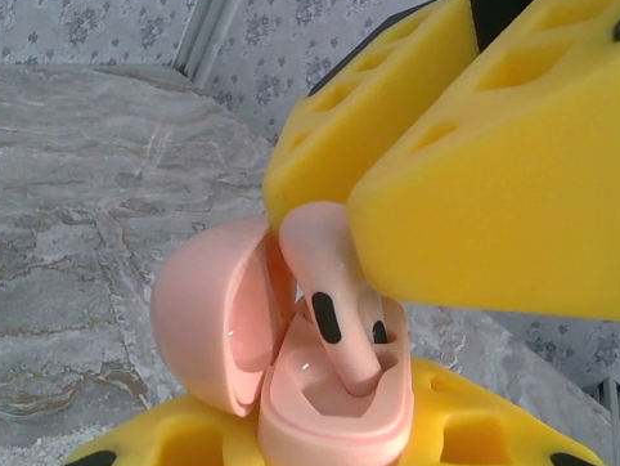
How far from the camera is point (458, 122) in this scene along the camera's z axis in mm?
60

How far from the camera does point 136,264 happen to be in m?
0.389

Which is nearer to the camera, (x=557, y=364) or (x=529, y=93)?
(x=529, y=93)

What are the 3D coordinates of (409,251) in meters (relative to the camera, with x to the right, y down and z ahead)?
(0.012, 0.002, 0.062)

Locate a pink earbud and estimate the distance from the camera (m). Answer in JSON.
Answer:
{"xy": [335, 312], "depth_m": 0.069}

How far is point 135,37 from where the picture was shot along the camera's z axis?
672 mm

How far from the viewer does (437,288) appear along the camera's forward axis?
6.3 centimetres

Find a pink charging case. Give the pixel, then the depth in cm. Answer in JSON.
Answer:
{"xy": [335, 428], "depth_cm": 6.1}

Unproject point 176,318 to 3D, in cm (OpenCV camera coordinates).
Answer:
(-1.7, 1.1, 6.4)

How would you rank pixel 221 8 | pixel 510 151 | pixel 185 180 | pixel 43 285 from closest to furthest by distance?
1. pixel 510 151
2. pixel 43 285
3. pixel 185 180
4. pixel 221 8

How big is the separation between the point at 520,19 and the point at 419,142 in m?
0.028

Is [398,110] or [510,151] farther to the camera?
[398,110]

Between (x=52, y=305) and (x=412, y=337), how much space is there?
314mm

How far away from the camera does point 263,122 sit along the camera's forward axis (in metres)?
0.761

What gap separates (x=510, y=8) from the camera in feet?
0.341

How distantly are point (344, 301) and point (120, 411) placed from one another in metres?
0.269

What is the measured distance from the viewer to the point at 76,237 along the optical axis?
1.247 ft

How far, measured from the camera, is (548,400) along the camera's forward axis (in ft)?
1.709

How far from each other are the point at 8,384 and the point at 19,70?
373 millimetres
